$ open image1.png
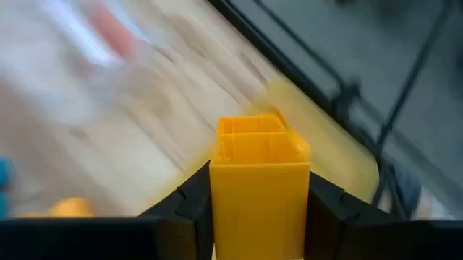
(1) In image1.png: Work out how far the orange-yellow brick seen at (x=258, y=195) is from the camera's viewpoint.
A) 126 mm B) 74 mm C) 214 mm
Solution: B
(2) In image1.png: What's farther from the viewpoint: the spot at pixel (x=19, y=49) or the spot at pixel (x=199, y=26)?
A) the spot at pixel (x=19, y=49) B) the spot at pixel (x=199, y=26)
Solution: B
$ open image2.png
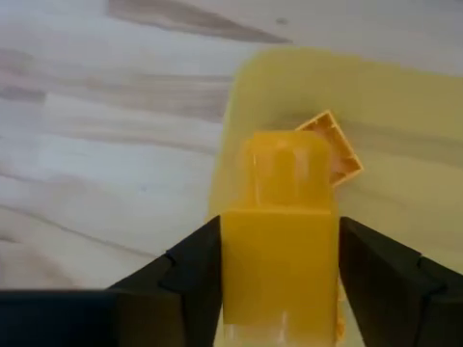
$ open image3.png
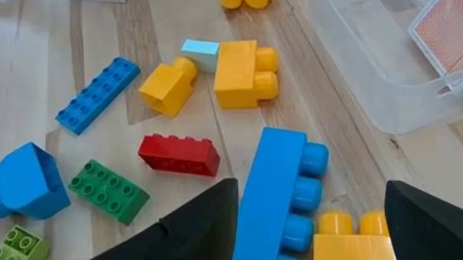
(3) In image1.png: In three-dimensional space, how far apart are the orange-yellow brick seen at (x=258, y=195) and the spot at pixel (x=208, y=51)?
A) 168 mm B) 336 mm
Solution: B
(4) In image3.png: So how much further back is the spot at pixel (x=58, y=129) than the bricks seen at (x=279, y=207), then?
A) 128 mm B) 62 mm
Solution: A
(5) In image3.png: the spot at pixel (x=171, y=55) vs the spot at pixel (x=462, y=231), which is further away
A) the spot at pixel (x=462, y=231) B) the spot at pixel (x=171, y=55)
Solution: B
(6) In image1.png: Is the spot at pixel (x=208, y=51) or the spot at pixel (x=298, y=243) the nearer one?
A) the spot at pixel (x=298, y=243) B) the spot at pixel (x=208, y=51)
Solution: A
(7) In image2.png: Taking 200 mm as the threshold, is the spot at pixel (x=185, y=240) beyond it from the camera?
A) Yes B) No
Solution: B
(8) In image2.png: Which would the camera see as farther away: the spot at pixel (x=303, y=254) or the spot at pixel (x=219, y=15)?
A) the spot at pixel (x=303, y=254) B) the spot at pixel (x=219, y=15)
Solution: B
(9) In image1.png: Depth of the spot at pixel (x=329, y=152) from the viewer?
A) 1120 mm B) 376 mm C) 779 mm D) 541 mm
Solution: B
